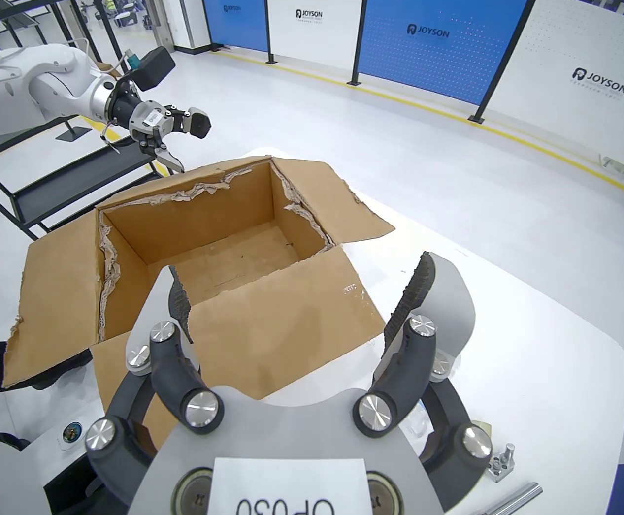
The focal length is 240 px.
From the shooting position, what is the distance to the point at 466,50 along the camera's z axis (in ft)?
6.616

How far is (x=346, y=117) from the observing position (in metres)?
2.252

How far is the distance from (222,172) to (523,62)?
2820 mm

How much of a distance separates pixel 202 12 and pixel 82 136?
114.46 inches

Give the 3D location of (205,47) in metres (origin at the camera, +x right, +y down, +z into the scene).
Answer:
(-1.745, -3.410, 3.509)

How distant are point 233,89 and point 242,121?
847 millimetres

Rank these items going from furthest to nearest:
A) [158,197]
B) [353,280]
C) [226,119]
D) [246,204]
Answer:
[226,119], [246,204], [158,197], [353,280]

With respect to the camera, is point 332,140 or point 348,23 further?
point 348,23

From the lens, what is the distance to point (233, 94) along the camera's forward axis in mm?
2483

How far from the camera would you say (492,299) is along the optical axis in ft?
1.543

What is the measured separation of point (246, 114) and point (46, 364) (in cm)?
249.0

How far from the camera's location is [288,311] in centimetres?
27.5

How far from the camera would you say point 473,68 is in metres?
2.077

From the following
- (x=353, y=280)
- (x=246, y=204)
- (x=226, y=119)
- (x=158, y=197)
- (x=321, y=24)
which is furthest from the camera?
(x=321, y=24)

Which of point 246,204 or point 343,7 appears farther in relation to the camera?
point 343,7

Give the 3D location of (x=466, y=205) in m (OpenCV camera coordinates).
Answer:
(1.012, -0.340, 1.586)

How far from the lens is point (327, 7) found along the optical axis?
247.0cm

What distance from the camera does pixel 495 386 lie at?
0.378m

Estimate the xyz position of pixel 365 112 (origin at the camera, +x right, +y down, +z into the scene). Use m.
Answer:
(0.513, -1.443, 2.343)

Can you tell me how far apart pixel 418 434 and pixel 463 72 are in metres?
2.985

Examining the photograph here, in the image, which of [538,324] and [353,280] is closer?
[353,280]

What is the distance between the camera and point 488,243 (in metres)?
1.400

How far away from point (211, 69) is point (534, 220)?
395.2 centimetres
